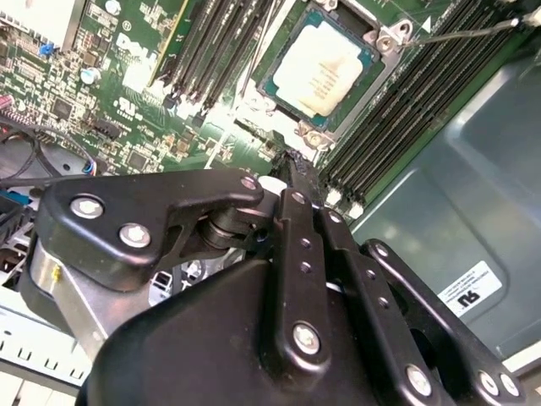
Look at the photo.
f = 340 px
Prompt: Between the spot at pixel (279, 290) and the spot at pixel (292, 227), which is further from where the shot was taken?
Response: spot at pixel (292, 227)

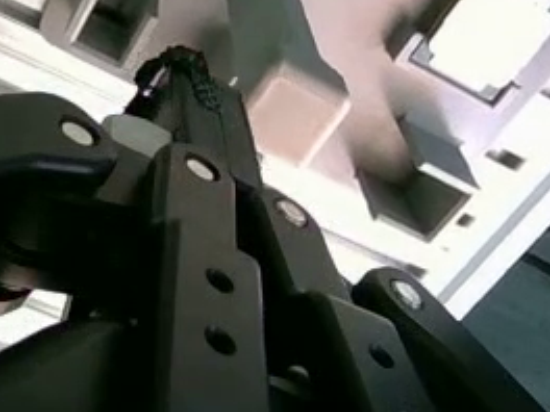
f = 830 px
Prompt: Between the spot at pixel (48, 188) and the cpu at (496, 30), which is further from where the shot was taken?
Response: cpu at (496, 30)

